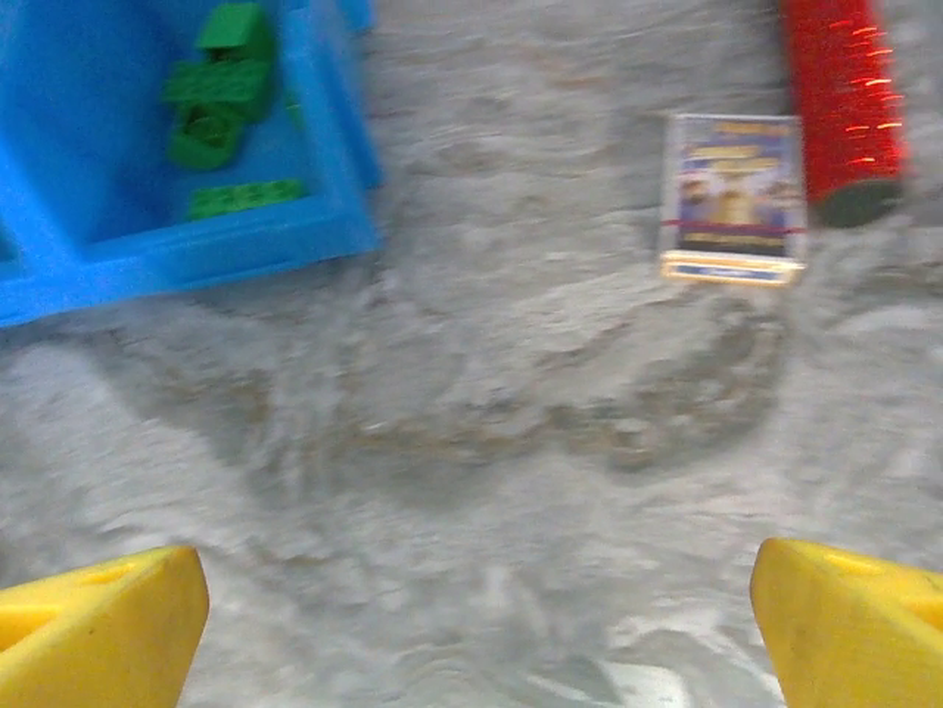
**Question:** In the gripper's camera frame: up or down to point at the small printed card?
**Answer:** Up

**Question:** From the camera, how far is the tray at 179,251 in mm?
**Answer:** Roughly 275 mm

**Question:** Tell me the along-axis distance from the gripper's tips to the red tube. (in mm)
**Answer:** Roughly 223 mm

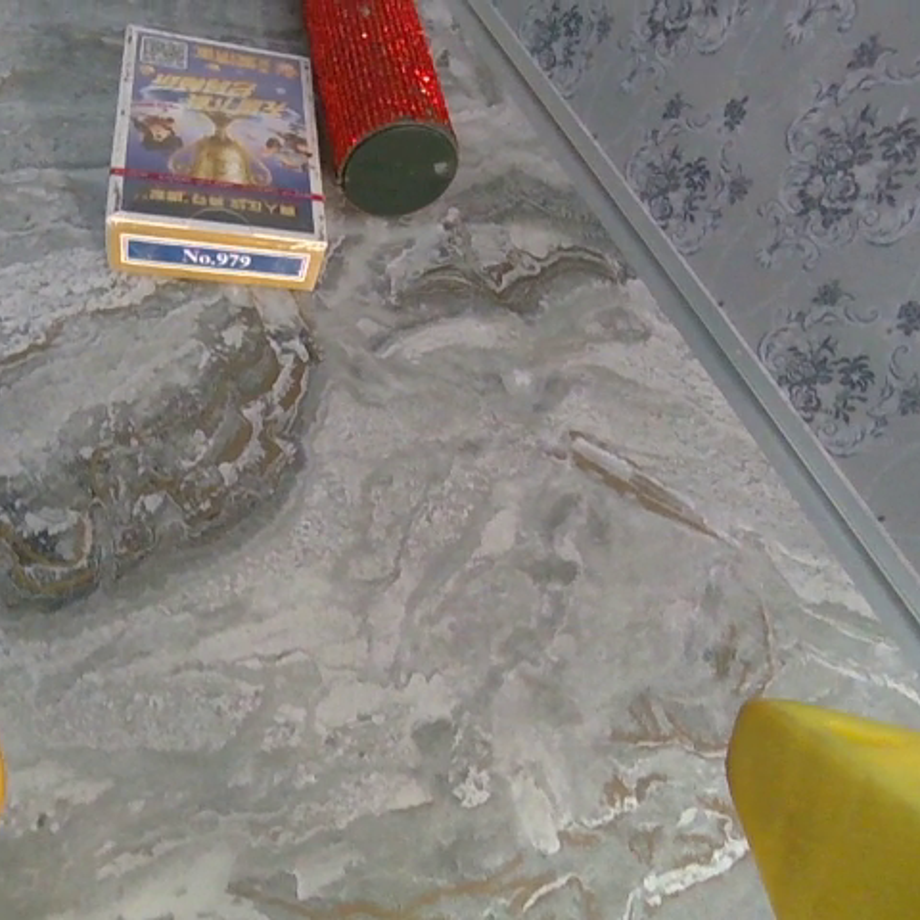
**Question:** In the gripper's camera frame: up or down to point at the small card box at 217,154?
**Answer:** Up

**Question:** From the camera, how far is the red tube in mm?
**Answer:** Roughly 225 mm

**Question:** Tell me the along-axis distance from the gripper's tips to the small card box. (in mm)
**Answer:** Roughly 165 mm

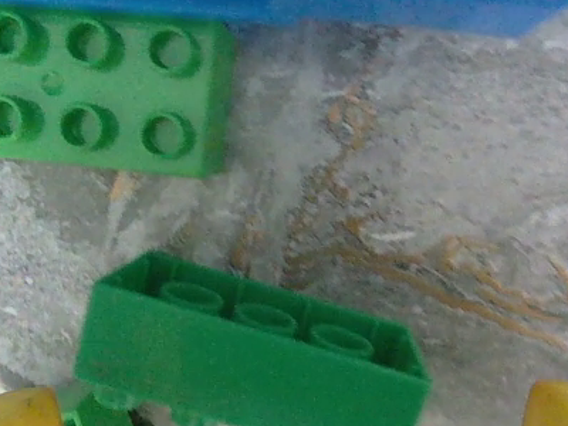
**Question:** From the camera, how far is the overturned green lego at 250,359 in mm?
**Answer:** Roughly 99 mm

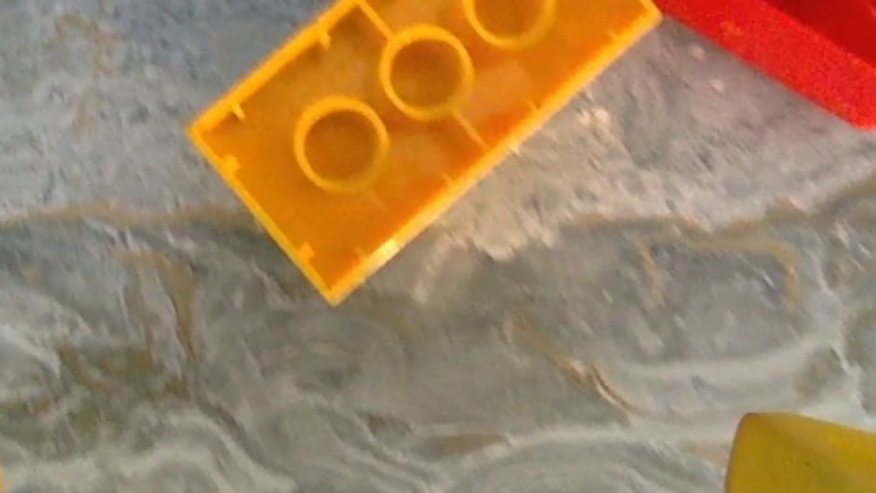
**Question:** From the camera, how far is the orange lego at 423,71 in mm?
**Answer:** Roughly 119 mm

